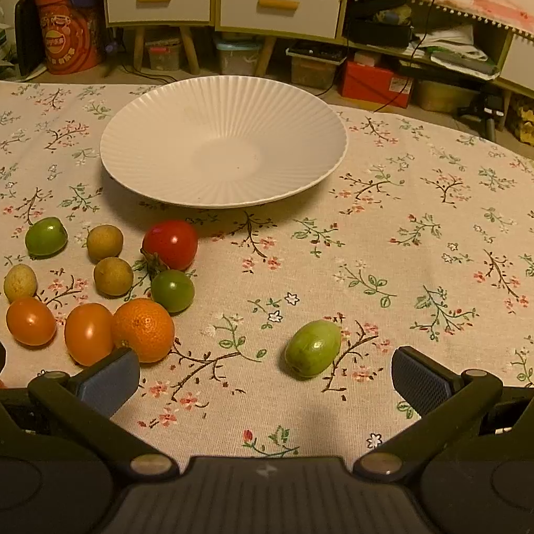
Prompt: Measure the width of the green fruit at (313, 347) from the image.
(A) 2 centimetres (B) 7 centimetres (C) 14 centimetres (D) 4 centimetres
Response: (D) 4 centimetres

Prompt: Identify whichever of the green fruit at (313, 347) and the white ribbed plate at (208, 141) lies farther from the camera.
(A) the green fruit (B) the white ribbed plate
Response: (B) the white ribbed plate

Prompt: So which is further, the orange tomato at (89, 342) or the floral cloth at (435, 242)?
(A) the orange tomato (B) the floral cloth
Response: (B) the floral cloth

